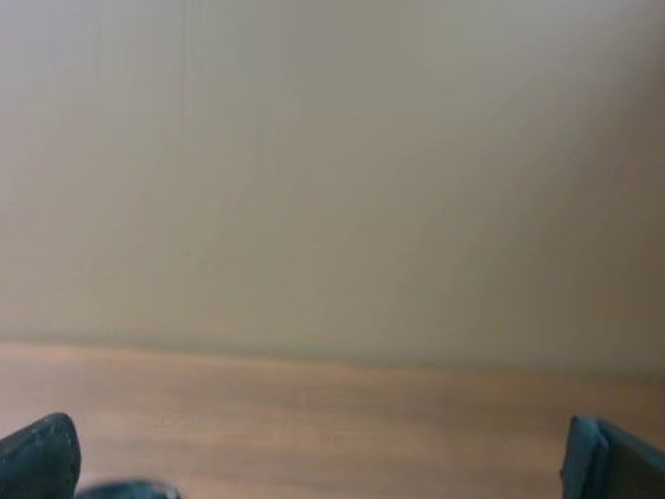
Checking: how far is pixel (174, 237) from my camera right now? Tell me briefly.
Estimated at 66.2 cm.
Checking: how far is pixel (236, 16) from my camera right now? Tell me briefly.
Estimated at 58.2 cm.
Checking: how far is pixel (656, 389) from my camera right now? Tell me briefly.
Estimated at 64.3 cm.
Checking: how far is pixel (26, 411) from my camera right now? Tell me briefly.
Estimated at 55.2 cm.
